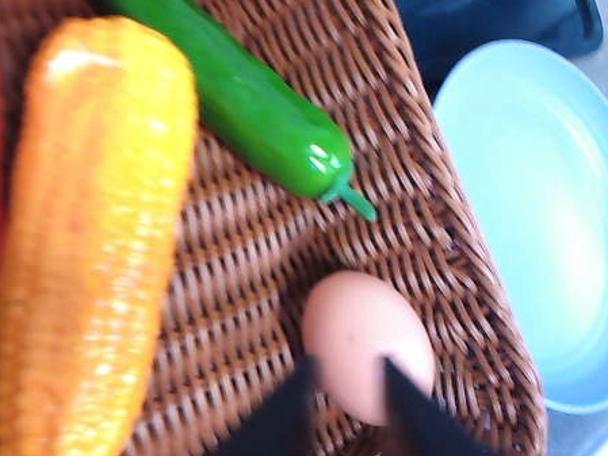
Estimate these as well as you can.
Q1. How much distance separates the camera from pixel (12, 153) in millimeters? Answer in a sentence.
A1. The camera sees pixel (12, 153) at a depth of 187 mm.

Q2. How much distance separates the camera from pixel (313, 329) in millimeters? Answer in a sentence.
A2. The camera sees pixel (313, 329) at a depth of 222 mm.

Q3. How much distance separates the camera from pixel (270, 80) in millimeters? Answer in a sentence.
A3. The camera sees pixel (270, 80) at a depth of 222 mm.

